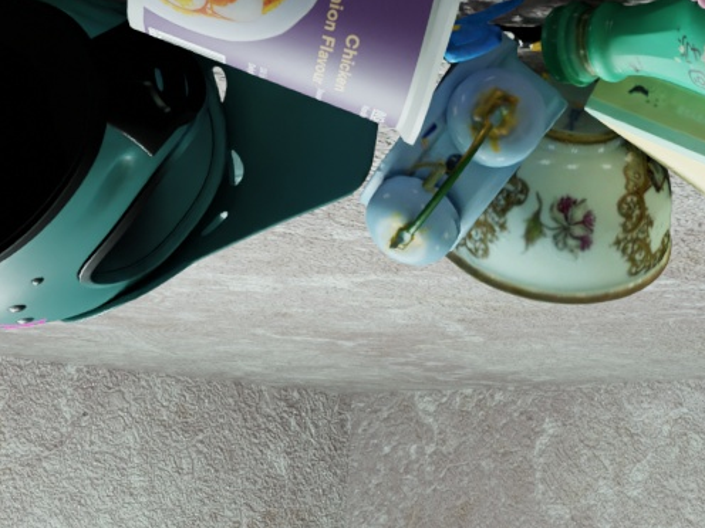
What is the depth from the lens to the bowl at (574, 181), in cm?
80.6
